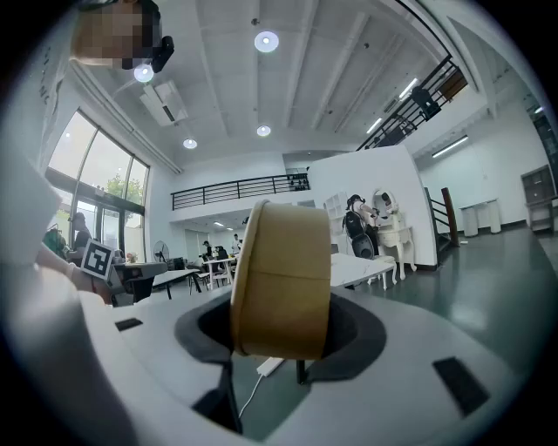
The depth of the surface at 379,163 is 1950 millimetres.
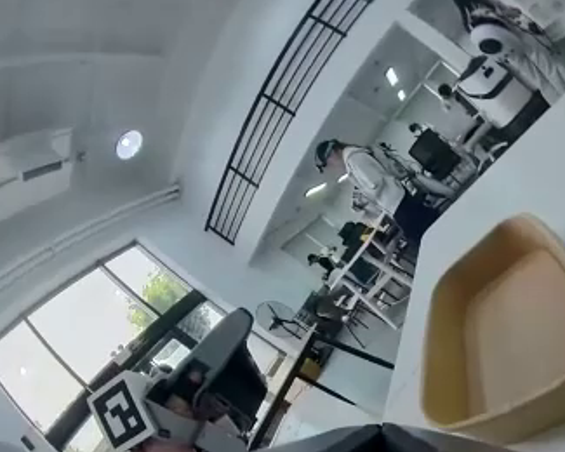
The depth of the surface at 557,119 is 283 millimetres.
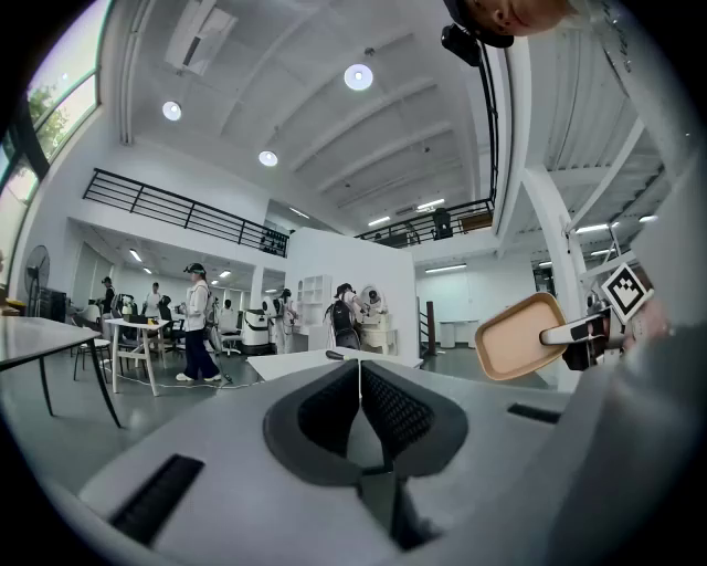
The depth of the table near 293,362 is 813 millimetres.
